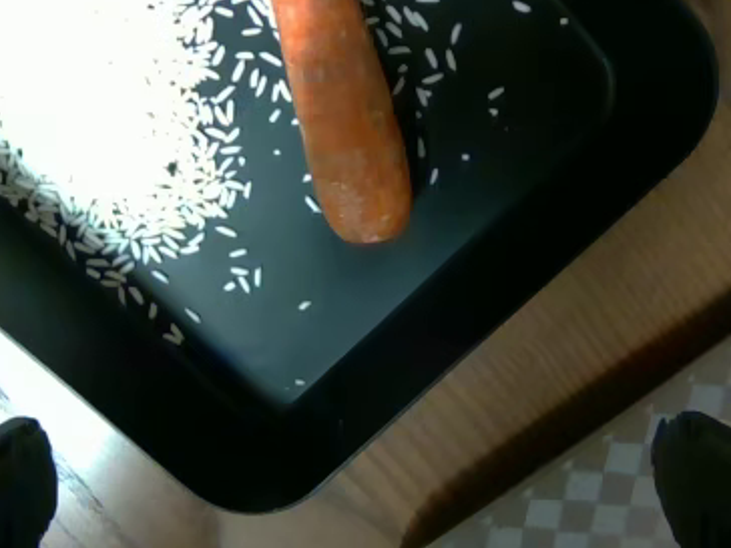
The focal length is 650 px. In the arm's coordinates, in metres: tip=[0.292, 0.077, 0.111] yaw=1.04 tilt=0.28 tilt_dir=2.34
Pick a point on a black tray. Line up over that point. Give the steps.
Black tray: pixel (187, 406)
Spot straight below the gripper: (320, 255)
Error right in the picture ≈ -0.042 m
Error up in the picture ≈ -0.047 m
Picture right, in the arm's axes = (cos(yaw), sin(yaw)) = (cos(1.04), sin(1.04)) = (0.506, 0.862)
Picture up, in the arm's axes = (-sin(yaw), cos(yaw)) = (-0.862, 0.506)
Move = error right · picture right + error up · picture up = -0.042 · (0.506, 0.862) + (-0.047) · (-0.862, 0.506) = (0.019, -0.060) m
Target = tip + move = (0.292, 0.077) + (0.019, -0.060) = (0.311, 0.017) m
Distance to move = √(0.019² + (-0.060)²) = 0.063 m
Already lined up (within 0.02 m)? 0.063 ≥ 0.02, so no
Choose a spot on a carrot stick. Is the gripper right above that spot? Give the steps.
Carrot stick: pixel (356, 157)
Spot straight below the gripper: (320, 255)
Error right in the picture ≈ 0.009 m
Error up in the picture ≈ 0.034 m
Picture right, in the arm's axes = (cos(yaw), sin(yaw)) = (cos(1.04), sin(1.04)) = (0.506, 0.862)
Picture up, in the arm's axes = (-sin(yaw), cos(yaw)) = (-0.862, 0.506)
Move = error right · picture right + error up · picture up = 0.009 · (0.506, 0.862) + 0.034 · (-0.862, 0.506) = (-0.025, 0.025) m
Target = tip + move = (0.292, 0.077) + (-0.025, 0.025) = (0.267, 0.102) m
Distance to move = √((-0.025)² + 0.025²) = 0.035 m
Lined up (within 0.02 m)? 0.035 ≥ 0.02, so no
